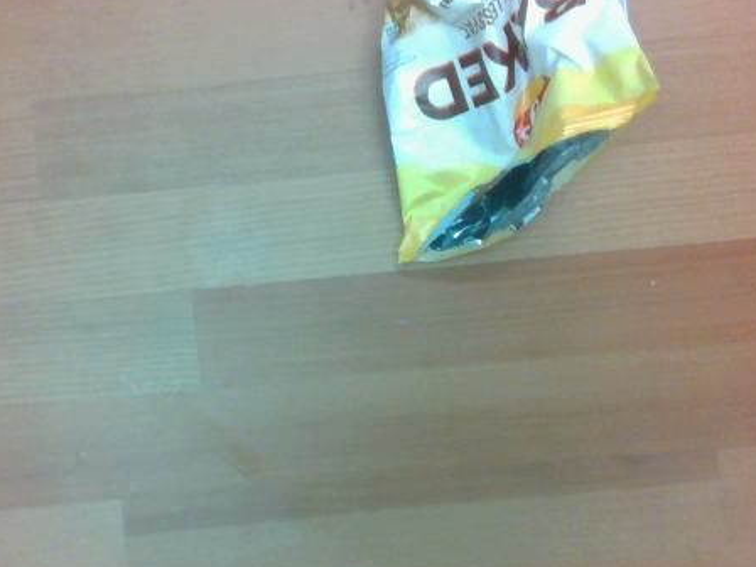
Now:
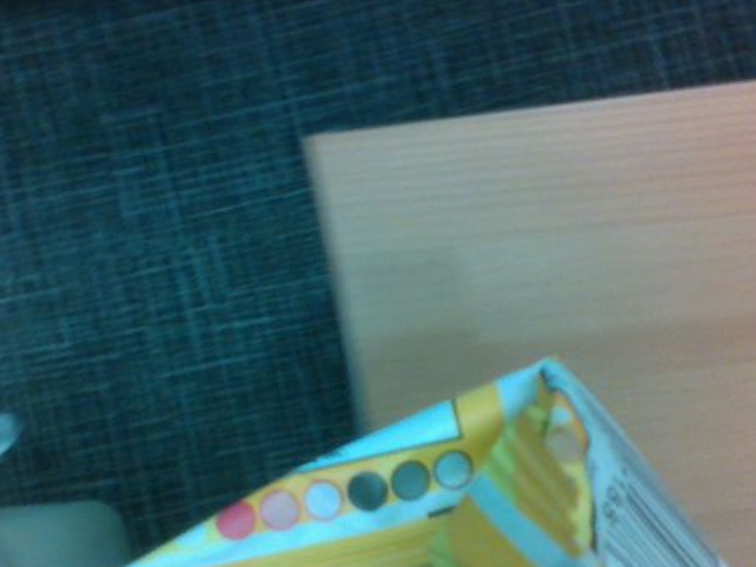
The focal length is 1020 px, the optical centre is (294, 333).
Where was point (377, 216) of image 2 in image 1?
out of view
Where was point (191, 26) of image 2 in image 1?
out of view
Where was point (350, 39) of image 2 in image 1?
out of view
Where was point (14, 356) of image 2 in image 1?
out of view
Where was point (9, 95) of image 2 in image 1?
out of view
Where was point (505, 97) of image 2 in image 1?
out of view
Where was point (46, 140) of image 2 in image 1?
out of view
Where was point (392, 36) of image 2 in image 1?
out of view
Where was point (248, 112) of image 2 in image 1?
out of view
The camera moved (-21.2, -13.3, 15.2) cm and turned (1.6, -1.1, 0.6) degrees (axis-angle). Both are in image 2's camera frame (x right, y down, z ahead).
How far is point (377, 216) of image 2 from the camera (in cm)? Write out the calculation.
Match in image 1: out of view, so can't triangulate
Estimated depth: about 30.4 cm
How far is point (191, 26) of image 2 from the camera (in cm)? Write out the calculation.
Match in image 1: out of view, so can't triangulate
Estimated depth: about 44.7 cm
